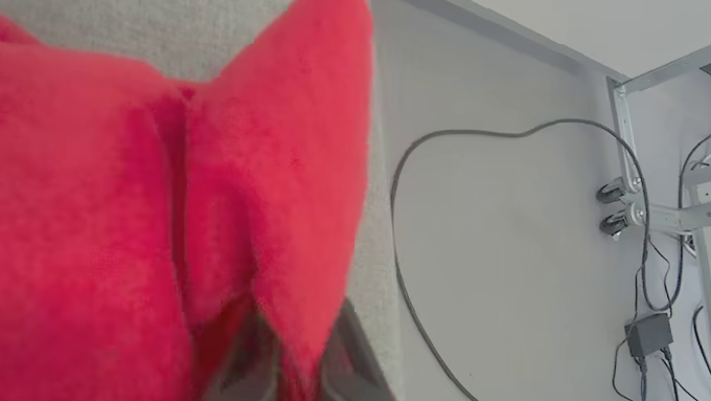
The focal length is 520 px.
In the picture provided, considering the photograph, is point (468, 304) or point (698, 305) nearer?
point (468, 304)

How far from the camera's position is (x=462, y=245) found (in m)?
0.61

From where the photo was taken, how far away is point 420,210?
22.85 inches

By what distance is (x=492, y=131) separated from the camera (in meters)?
0.69

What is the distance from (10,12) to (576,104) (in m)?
0.80

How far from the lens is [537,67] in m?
0.79

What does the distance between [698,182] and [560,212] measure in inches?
8.85

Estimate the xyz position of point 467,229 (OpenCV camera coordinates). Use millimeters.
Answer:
(127, 34, 616)

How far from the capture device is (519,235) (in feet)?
2.19

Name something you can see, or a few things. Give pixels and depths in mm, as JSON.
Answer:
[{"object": "metal bracket", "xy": [705, 210], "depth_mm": 762}]

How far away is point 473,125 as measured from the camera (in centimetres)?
66.9

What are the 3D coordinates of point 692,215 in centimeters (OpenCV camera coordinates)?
(46.6, 2.1, 77.7)

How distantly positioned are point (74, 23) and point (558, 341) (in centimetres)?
64.9

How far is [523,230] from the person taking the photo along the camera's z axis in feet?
2.21

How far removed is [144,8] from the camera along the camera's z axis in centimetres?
18.5

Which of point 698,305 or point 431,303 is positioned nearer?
point 431,303

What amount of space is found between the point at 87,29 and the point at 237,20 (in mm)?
66
